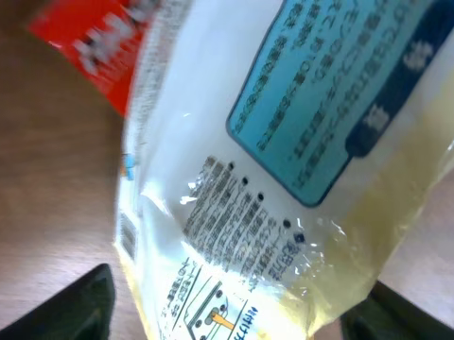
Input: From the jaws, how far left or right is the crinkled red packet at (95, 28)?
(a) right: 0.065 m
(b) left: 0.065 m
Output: (b) left: 0.065 m
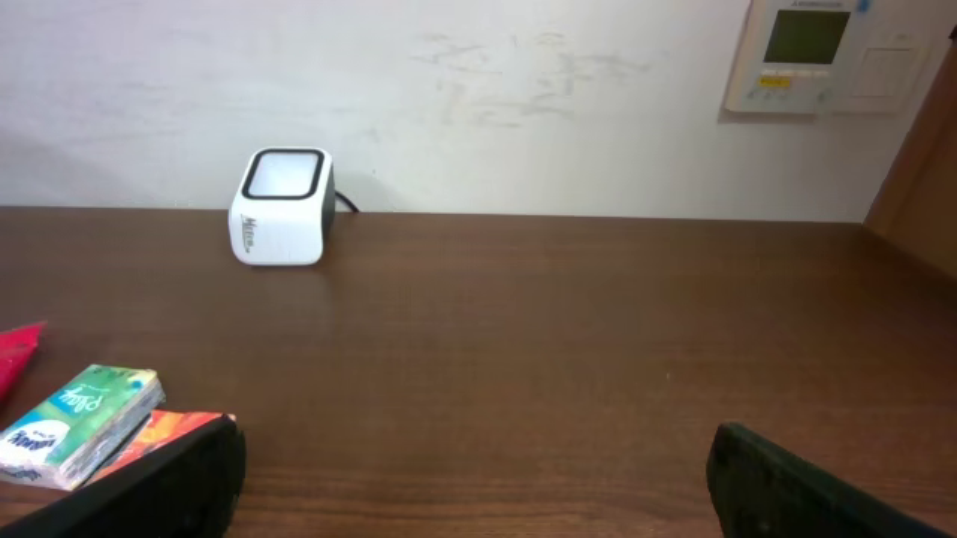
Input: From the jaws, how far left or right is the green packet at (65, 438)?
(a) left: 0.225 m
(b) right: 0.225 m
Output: (a) left: 0.225 m
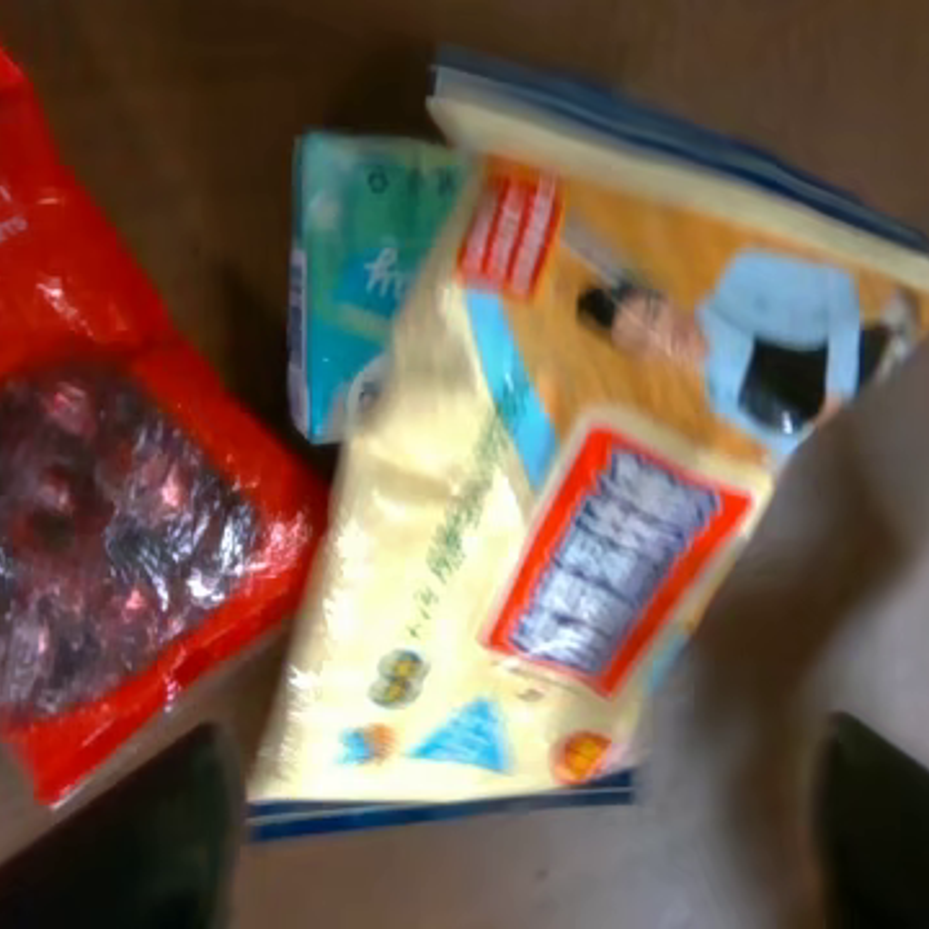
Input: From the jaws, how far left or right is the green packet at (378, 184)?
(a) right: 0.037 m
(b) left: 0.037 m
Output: (b) left: 0.037 m
